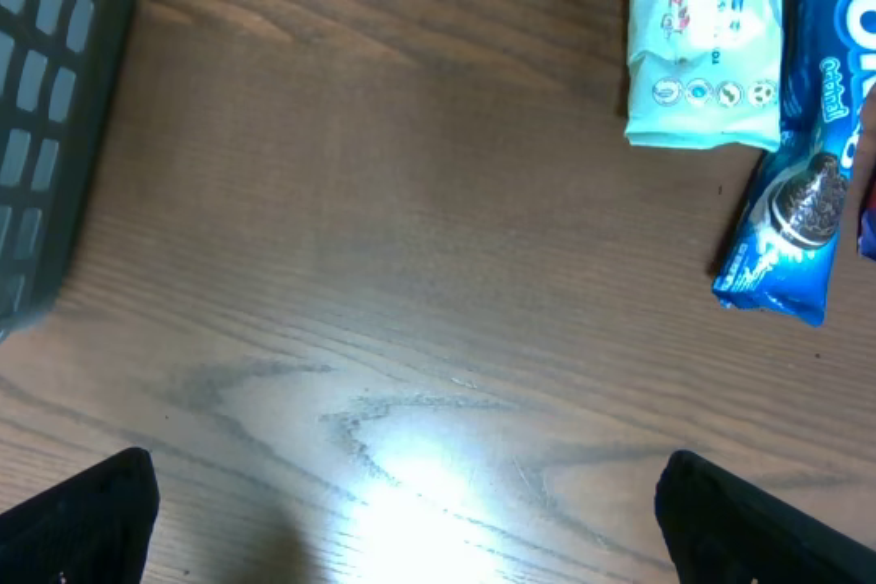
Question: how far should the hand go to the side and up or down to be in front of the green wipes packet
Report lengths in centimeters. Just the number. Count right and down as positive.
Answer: +15.1, -6.6

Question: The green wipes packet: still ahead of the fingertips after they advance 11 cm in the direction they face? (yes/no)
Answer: yes

